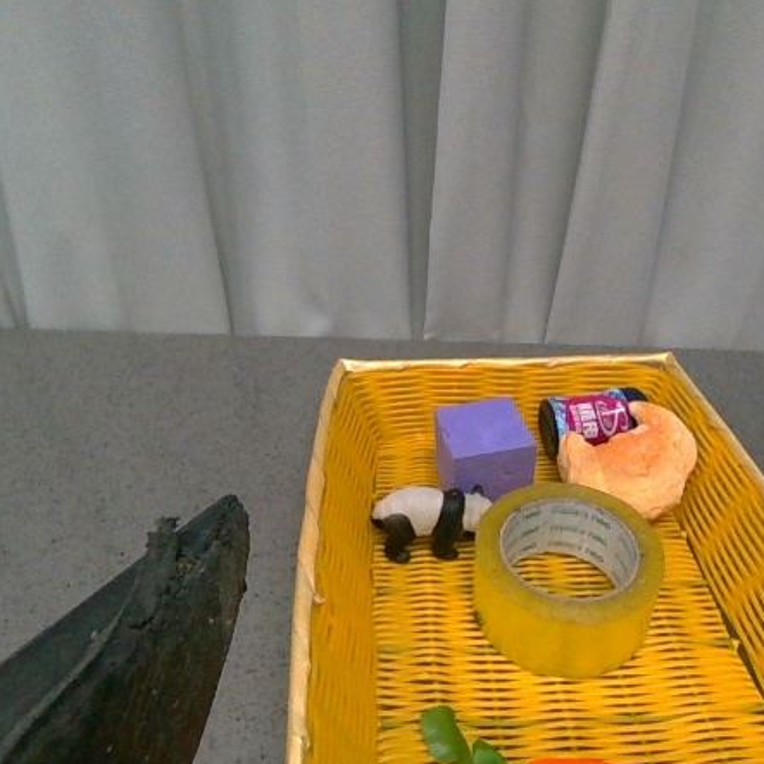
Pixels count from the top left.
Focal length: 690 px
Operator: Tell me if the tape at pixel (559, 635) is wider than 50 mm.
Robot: yes
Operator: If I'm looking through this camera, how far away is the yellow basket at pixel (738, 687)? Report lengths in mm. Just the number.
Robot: 381
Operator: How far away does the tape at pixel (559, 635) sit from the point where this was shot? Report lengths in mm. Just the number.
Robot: 363
